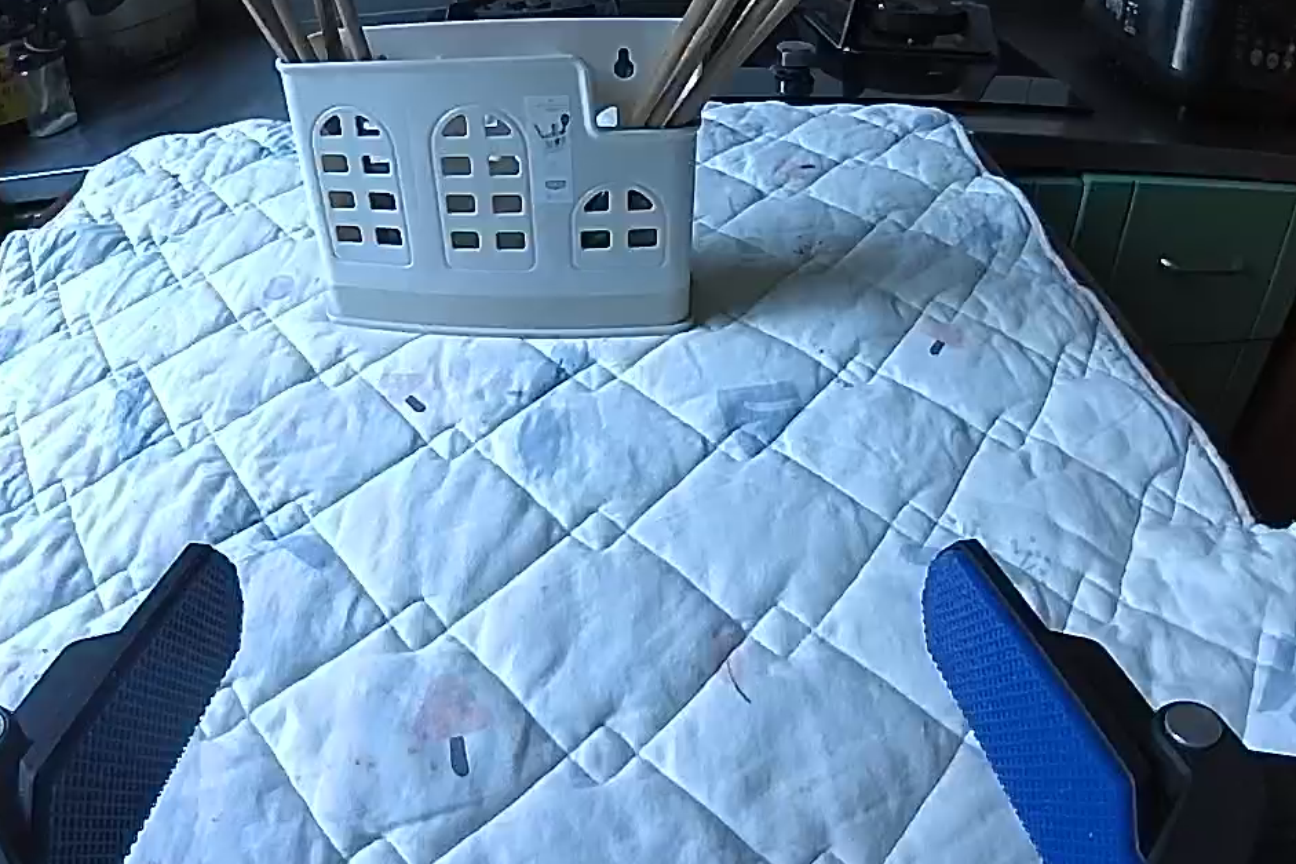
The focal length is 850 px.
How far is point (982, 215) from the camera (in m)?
0.499
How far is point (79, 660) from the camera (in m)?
0.073
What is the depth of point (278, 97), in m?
0.856
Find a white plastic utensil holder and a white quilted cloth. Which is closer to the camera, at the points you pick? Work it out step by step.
White plastic utensil holder: at (475, 188), depth: about 38.1 cm
White quilted cloth: at (581, 759), depth: about 23.2 cm
Comparison: 23.2 < 38.1
Closer to the camera: white quilted cloth
